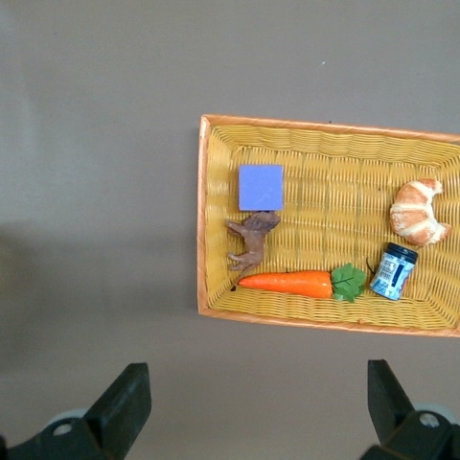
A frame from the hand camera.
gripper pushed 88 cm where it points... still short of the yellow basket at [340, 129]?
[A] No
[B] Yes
A
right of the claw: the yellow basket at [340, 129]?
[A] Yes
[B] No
A
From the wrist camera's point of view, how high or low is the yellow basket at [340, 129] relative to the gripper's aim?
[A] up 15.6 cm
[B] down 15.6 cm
A
